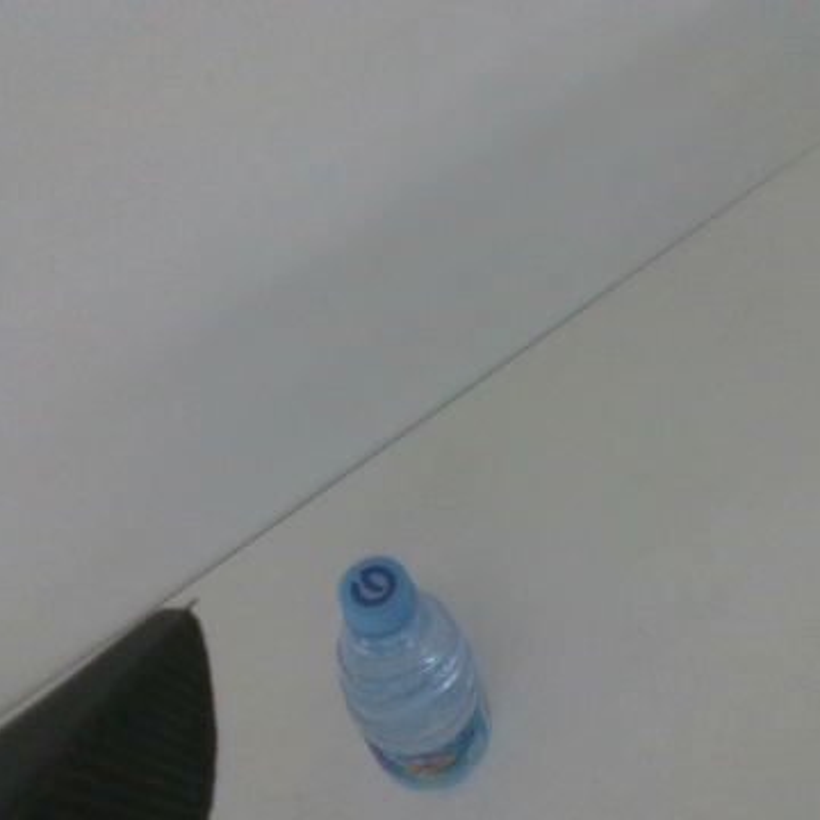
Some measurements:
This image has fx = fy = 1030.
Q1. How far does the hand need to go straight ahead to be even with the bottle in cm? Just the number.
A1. 28.1

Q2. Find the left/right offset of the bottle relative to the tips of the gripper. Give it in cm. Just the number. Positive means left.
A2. +4.0

